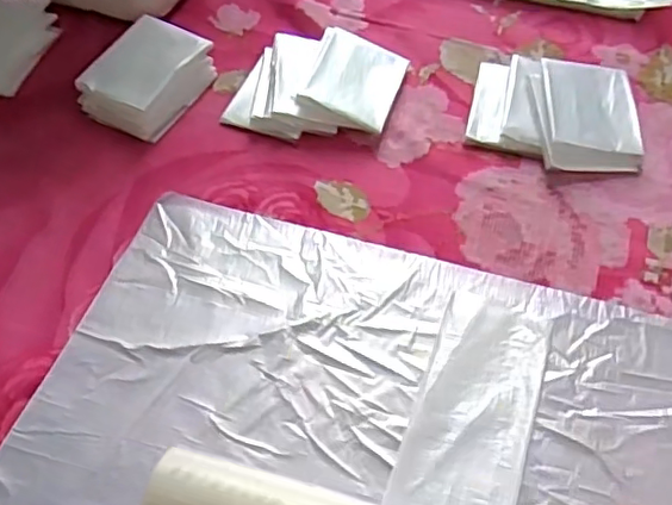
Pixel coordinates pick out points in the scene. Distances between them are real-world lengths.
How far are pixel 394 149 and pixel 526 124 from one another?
0.301 feet

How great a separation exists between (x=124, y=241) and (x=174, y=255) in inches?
1.43

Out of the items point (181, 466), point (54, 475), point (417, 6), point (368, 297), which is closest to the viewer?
point (181, 466)

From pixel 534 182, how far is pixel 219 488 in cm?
27.9

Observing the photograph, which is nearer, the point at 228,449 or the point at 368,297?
the point at 228,449

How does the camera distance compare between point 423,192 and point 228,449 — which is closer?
point 228,449

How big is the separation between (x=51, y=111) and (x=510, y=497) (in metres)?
0.41

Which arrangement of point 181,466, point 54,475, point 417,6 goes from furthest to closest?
1. point 417,6
2. point 54,475
3. point 181,466

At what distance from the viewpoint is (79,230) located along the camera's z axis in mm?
440

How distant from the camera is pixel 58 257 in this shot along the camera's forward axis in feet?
1.41

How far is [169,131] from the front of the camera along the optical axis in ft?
1.62

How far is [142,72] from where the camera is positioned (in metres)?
0.48

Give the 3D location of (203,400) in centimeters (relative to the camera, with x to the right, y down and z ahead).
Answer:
(-7.4, 8.2, 37.4)

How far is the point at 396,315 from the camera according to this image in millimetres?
399

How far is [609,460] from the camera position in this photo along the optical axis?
0.34 m

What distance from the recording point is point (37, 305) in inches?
16.22

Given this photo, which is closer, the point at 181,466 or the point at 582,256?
the point at 181,466

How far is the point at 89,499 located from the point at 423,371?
0.614 ft

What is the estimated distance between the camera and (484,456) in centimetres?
34.6

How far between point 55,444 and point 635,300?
1.108 feet

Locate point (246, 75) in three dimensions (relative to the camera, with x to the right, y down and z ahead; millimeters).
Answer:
(-69, -135, 513)

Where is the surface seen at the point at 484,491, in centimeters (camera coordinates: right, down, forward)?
(7.4, 12.0, 33.7)

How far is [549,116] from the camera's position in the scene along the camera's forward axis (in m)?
0.45
